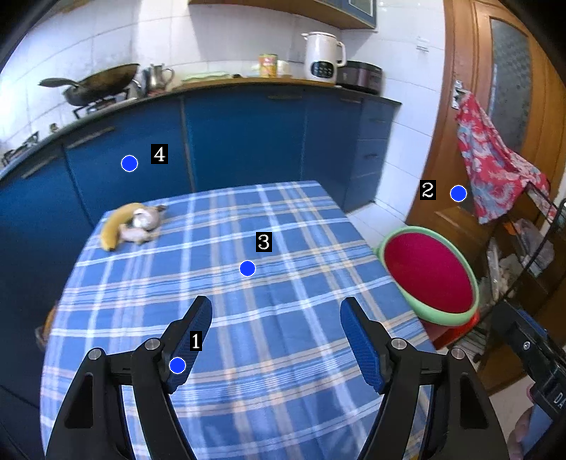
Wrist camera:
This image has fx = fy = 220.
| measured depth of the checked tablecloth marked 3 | 31.0 cm |
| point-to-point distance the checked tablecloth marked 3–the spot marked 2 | 130.3 cm |
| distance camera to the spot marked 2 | 93.3 cm |
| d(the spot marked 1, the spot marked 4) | 65.0 cm |
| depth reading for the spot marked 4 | 50.0 cm |
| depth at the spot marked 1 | 6.5 cm |
